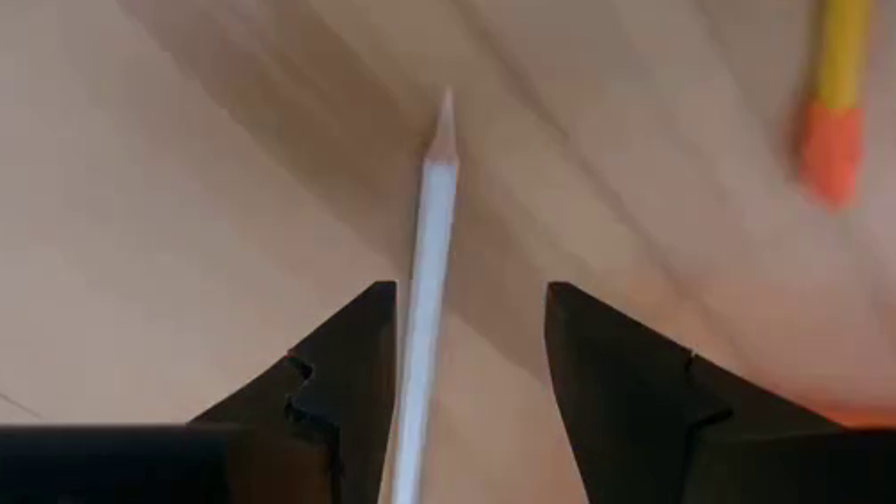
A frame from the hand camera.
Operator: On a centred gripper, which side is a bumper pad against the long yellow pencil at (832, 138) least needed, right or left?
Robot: left
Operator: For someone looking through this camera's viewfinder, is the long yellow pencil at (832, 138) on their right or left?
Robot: right
